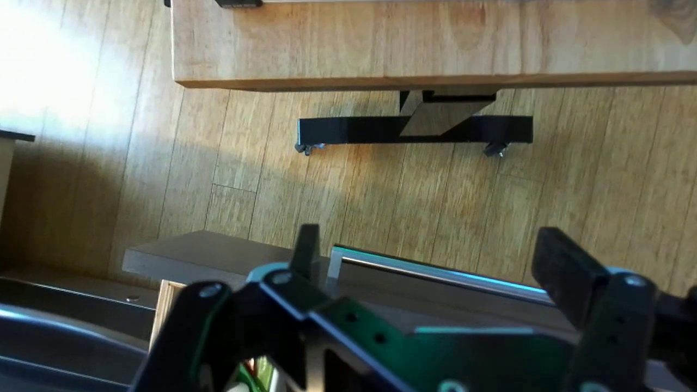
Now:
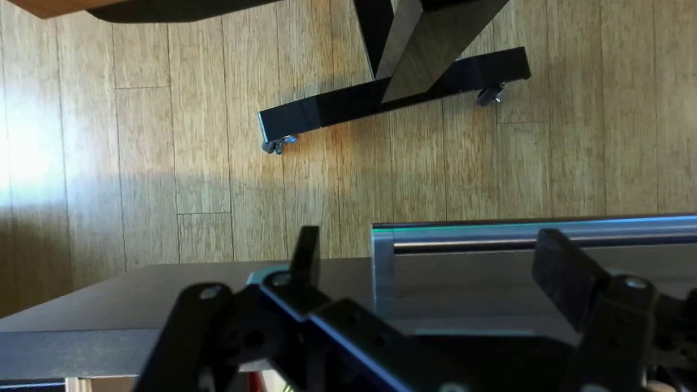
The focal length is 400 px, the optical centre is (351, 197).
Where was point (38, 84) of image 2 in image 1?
[128, 50]
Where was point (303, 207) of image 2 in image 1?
[316, 203]
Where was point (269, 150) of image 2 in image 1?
[299, 150]
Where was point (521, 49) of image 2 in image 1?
[530, 118]
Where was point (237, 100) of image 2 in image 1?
[284, 102]
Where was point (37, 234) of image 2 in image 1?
[98, 172]
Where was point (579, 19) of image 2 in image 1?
[591, 101]
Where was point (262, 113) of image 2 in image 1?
[301, 120]
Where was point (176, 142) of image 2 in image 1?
[226, 124]
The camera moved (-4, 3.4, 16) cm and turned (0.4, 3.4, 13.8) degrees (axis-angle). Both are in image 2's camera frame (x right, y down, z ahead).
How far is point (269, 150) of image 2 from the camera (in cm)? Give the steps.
Same point in image 1: (299, 150)
Lens distortion: small
With the camera's turn undone = (299, 150) rotated by (-0.4, -3.4, -13.8) degrees = (265, 169)
Disparity in y = 169 - 150 = 19 px
Pixels from centre = 169 - 197 = -28 px
Depth = (focal length * move down - pixels from centre * move ahead) / disparity = (400 * 3.4 - (-28) * 16) / 19 = (1360 - (-448)) / 19 = 1808 / 19 = 95.2 cm
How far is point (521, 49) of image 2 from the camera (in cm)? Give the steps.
Same point in image 1: (530, 118)
Lens distortion: small
With the camera's turn undone = (530, 118) rotated by (-0.4, -3.4, -13.8) degrees = (479, 86)
Disparity in x = 479 - 521 = -42 px
Pixels from centre = 479 - 351 = 128 px
Depth = (focal length * move right - pixels from centre * move ahead) / disparity = (400 * (-4) - 128 * 16) / (-42) = (-1600 - 2048) / (-42) = -3648 / (-42) = 86.9 cm
